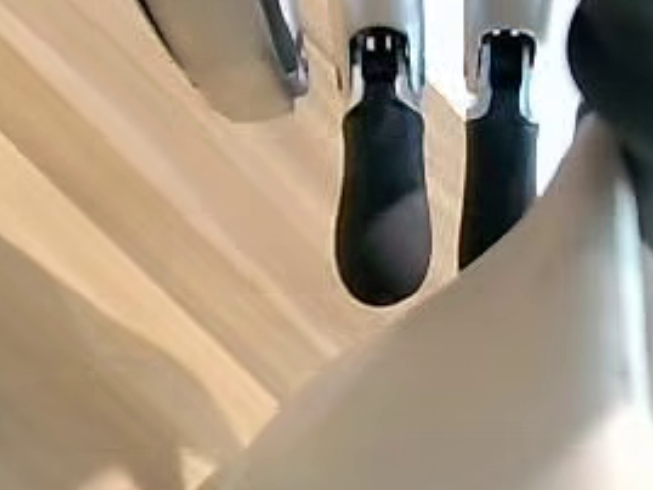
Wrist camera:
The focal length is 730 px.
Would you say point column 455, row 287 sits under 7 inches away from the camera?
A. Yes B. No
A. Yes
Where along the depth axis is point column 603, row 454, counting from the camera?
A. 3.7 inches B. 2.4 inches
B. 2.4 inches
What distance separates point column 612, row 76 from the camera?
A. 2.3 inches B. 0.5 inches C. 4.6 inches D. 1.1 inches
A. 2.3 inches
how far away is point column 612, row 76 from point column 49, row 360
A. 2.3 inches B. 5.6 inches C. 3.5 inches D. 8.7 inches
C. 3.5 inches
